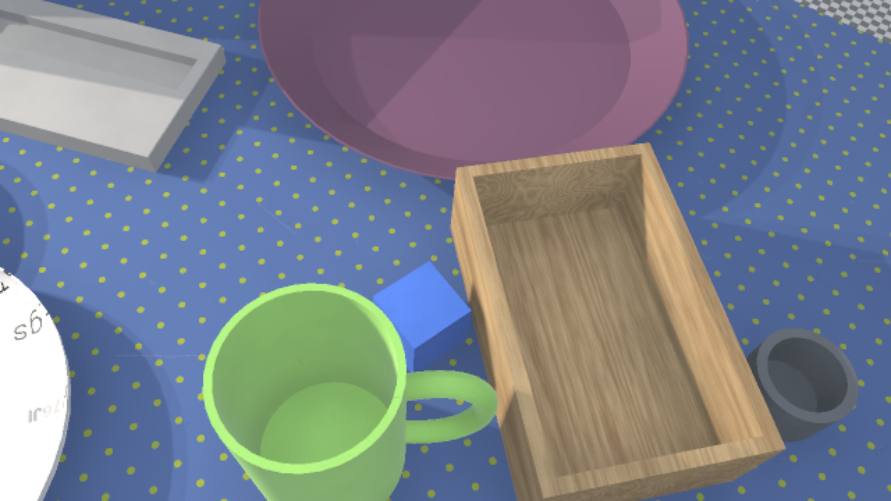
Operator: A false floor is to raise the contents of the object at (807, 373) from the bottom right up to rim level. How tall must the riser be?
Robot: 3 cm
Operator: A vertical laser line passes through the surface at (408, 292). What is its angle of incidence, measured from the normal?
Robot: 0°
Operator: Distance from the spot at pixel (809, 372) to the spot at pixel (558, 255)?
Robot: 14 cm
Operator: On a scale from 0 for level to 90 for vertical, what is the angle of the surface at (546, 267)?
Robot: 0°
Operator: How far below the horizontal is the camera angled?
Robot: 59°
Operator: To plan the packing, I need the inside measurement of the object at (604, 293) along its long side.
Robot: 15 cm
